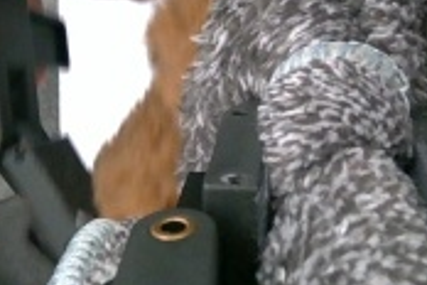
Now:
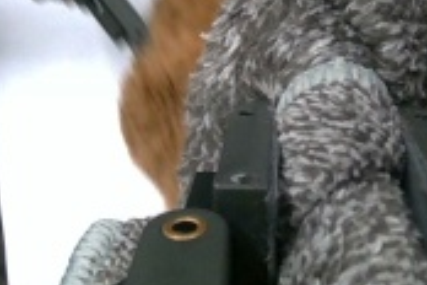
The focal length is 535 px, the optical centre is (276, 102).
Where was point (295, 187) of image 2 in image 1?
moved
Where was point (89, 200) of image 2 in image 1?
hidden
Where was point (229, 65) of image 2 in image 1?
moved
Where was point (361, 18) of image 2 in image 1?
moved
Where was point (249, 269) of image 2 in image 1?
on the gripper
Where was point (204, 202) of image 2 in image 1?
on the gripper
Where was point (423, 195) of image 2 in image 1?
on the gripper
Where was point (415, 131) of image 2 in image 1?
on the gripper
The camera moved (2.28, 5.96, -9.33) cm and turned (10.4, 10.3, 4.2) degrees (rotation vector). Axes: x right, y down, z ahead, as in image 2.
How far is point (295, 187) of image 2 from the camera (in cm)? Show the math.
In image 1: it moved, so can't triangulate
Depth by eye ≈ 8.2 cm
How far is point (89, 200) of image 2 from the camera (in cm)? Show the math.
In image 1: hidden, so can't triangulate
Depth by eye ≈ 30.2 cm
